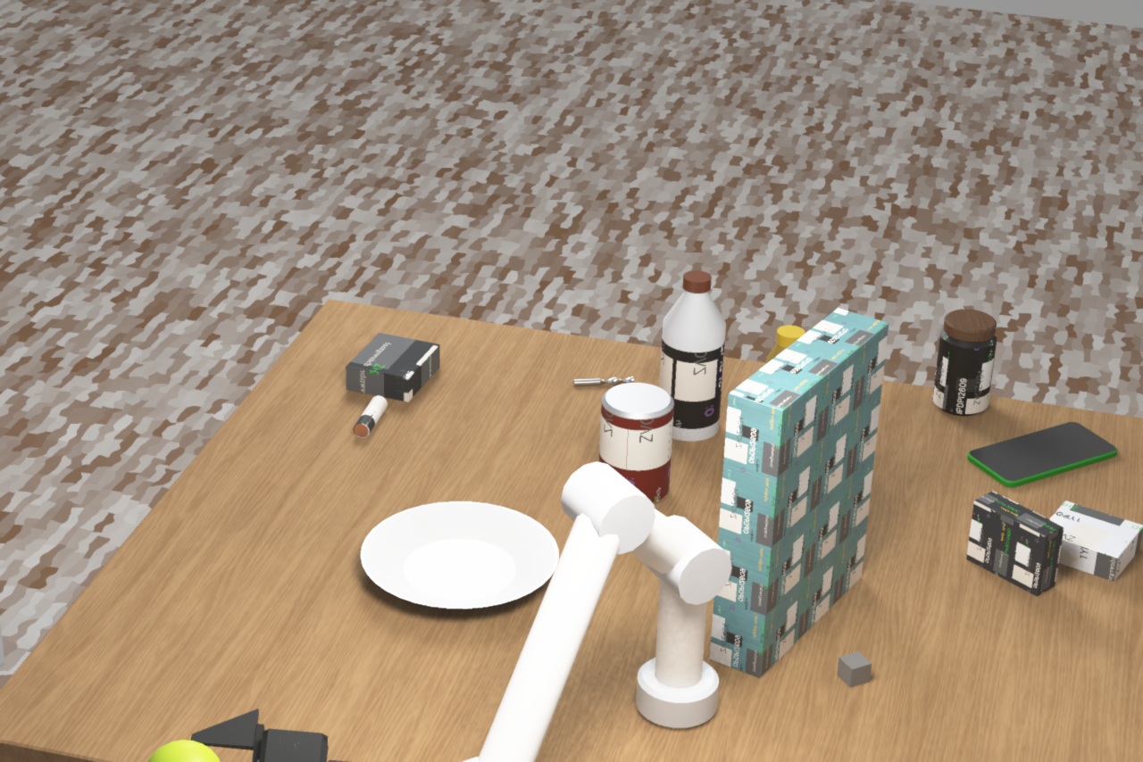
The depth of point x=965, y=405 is 2.46 m.
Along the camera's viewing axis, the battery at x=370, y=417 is 2.39 m out.
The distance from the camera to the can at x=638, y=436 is 2.23 m.
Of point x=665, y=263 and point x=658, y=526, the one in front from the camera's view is point x=658, y=526.
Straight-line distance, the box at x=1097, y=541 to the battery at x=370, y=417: 0.77 m.
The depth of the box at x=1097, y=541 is 2.19 m.
